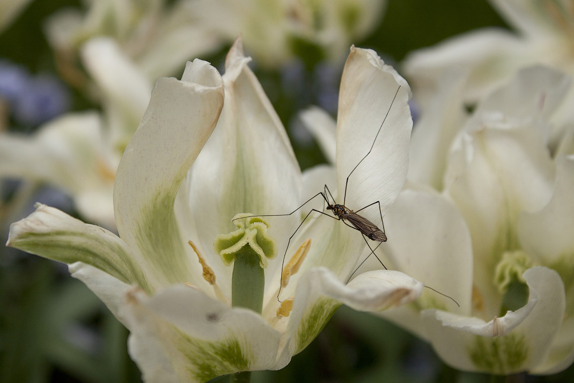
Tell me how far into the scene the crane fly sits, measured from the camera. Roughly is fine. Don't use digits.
One hundred ninety-four millimetres.
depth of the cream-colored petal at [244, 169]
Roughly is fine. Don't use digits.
Two hundred fourteen millimetres.
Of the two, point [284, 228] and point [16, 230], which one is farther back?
Point [284, 228].
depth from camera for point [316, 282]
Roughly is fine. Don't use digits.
One hundred seventy-four millimetres.
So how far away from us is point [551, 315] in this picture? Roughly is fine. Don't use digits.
One hundred ninety-nine millimetres.
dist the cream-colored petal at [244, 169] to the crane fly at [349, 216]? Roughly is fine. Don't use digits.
Thirty millimetres.
